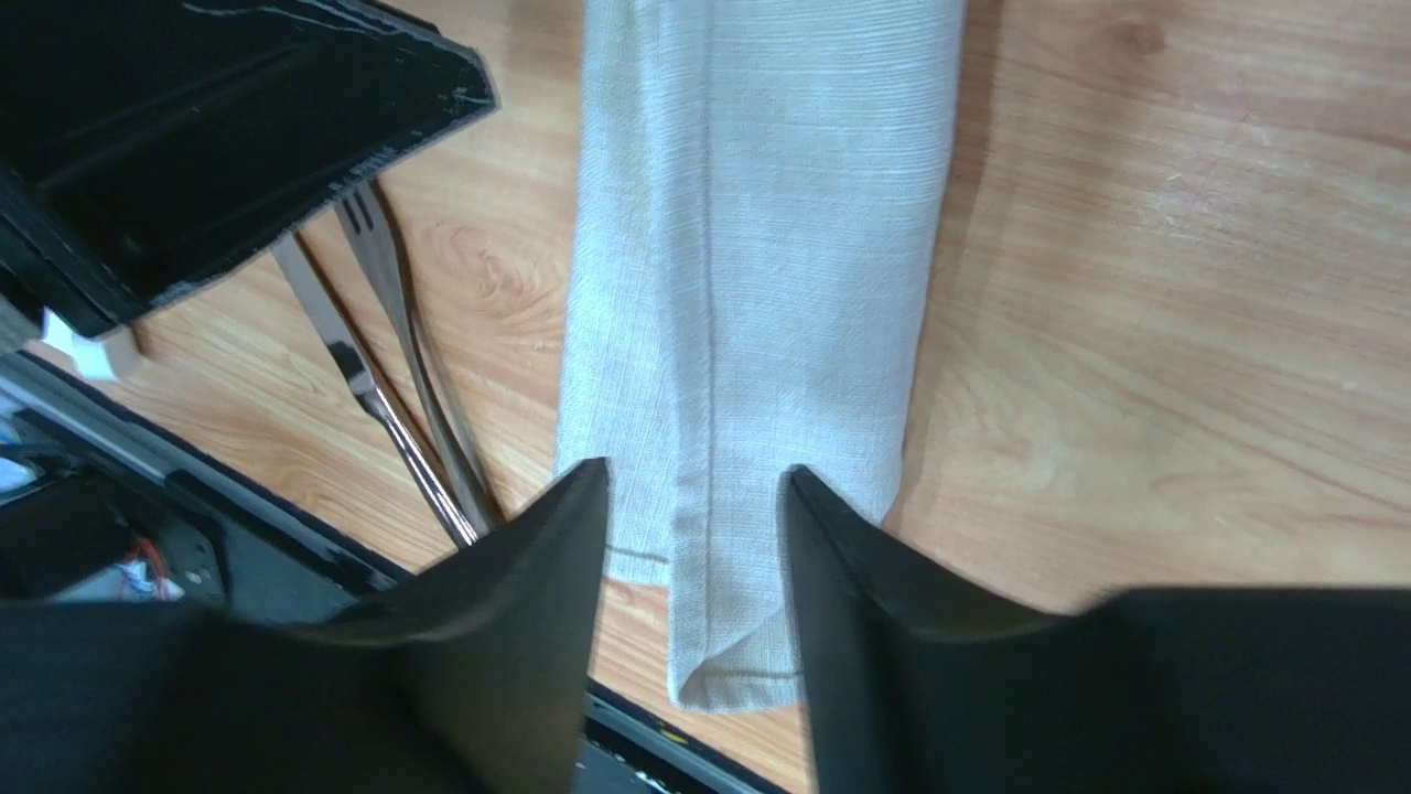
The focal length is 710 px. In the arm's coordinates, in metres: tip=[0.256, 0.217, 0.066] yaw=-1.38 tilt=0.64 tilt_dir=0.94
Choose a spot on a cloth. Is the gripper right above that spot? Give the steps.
Cloth: pixel (772, 106)
Spot straight below the gripper: (764, 406)
Offset right in the picture ≈ 0.000 m
Offset up in the picture ≈ 0.071 m
Picture right, in the arm's axes = (cos(yaw), sin(yaw)) = (cos(-1.38), sin(-1.38)) = (0.190, -0.982)
Picture up, in the arm's axes = (-sin(yaw), cos(yaw)) = (0.982, 0.190)
Move = offset right × picture right + offset up × picture up = 0.000 × (0.190, -0.982) + 0.071 × (0.982, 0.190) = (0.070, 0.013) m
New position = tip + move = (0.256, 0.217) + (0.070, 0.013) = (0.326, 0.230) m
Distance to move = √(0.070² + 0.013²) = 0.071 m
Lined up (within 0.02 m)? 0.071 ≥ 0.02, so no
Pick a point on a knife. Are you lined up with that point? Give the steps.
Knife: pixel (375, 395)
Spot straight below the gripper: (764, 406)
Offset right in the picture ≈ -0.169 m
Offset up in the picture ≈ -0.036 m
Picture right, in the arm's axes = (cos(yaw), sin(yaw)) = (cos(-1.38), sin(-1.38)) = (0.190, -0.982)
Picture up, in the arm's axes = (-sin(yaw), cos(yaw)) = (0.982, 0.190)
Move = offset right × picture right + offset up × picture up = -0.169 × (0.190, -0.982) + (-0.036) × (0.982, 0.190) = (-0.067, 0.159) m
New position = tip + move = (0.256, 0.217) + (-0.067, 0.159) = (0.189, 0.376) m
Distance to move = √((-0.067)² + 0.159²) = 0.173 m
Lined up (within 0.02 m)? 0.173 ≥ 0.02, so no
